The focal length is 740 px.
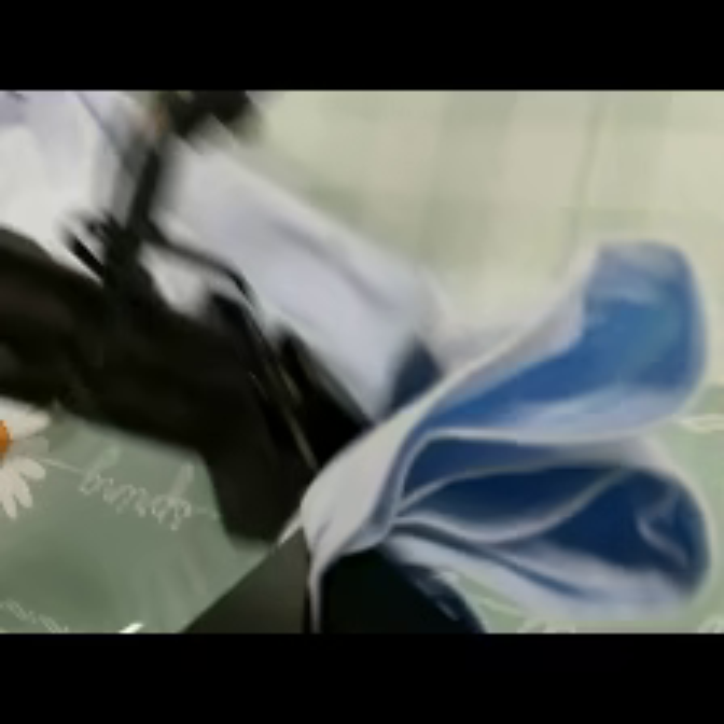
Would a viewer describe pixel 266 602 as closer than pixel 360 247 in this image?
Yes

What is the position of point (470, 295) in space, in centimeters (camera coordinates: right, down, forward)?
(8.9, -6.1, 42.3)

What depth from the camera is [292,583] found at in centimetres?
15.2

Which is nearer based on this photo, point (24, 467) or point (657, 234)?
point (657, 234)

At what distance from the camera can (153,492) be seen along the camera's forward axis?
521 millimetres

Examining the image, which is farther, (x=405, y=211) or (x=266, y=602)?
(x=405, y=211)

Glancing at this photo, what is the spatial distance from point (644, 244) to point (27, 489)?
45.9cm

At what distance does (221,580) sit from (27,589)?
0.17 meters

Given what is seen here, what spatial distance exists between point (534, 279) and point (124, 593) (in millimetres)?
348

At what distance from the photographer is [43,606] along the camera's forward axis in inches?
21.95

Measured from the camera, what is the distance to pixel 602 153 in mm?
393

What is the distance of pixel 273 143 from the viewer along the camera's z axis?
1.571 feet

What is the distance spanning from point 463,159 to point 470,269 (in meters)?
0.06

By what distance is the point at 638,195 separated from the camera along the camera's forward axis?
38.5 centimetres

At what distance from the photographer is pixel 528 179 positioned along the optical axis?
1.340 ft

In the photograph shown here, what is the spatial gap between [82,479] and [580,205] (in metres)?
0.39

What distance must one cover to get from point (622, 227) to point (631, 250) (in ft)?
0.04

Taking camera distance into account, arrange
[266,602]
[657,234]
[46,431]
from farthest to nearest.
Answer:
[46,431] > [657,234] > [266,602]

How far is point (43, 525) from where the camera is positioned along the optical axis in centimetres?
56.2

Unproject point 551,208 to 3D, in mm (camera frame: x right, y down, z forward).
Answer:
(128, -105, 403)

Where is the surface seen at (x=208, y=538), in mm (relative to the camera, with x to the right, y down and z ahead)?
(-71, 92, 500)

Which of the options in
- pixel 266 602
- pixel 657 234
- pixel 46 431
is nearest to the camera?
pixel 266 602

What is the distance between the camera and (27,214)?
577 millimetres
